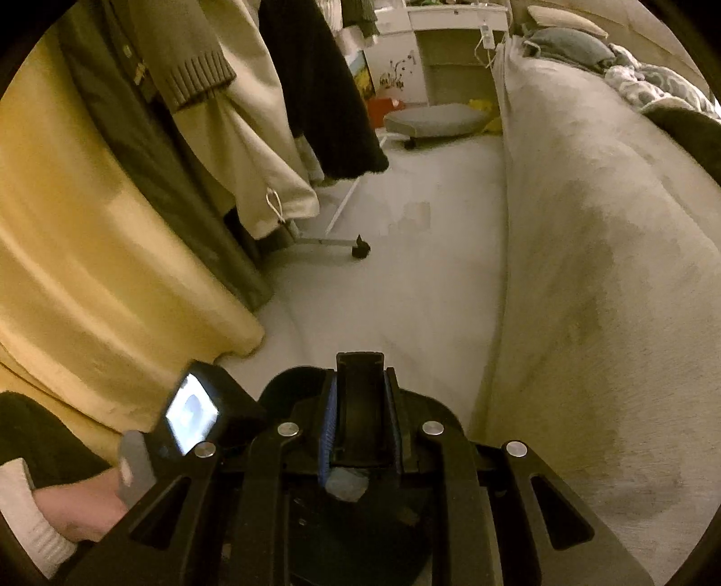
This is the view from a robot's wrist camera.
So how far away from us is pixel (540, 107) in this picture?
A. 0.339 metres
B. 0.670 metres
C. 1.326 metres
A
Is pixel (288, 214) nearer the camera than pixel (488, 295) is?
A. Yes
B. No
A
Which of pixel (460, 77) and pixel (180, 291) is at the greater distance from the camera?
A. pixel (180, 291)
B. pixel (460, 77)
B
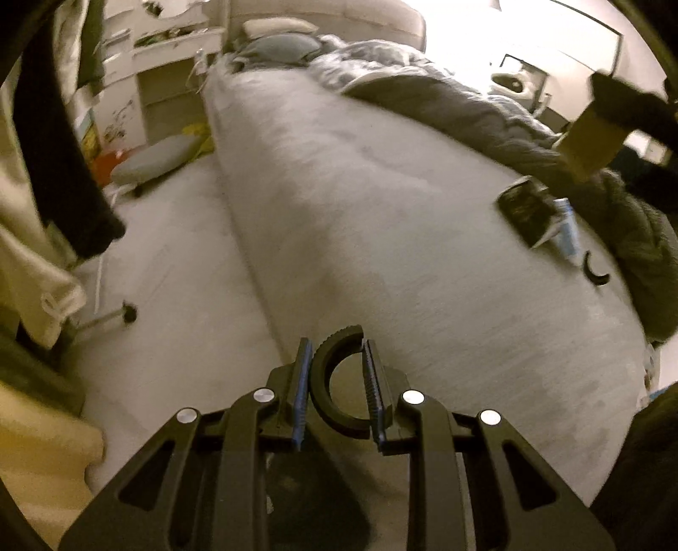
So how far away from us is pixel (539, 154) in this picture?
A. 0.313 metres
B. 0.183 metres
A
Is pixel (212, 182) nearer the camera than pixel (435, 119) is?
A. Yes
B. No
B
Which of pixel (379, 389) and pixel (499, 472) is at the greater distance from the camera?
A. pixel (499, 472)
B. pixel (379, 389)
B
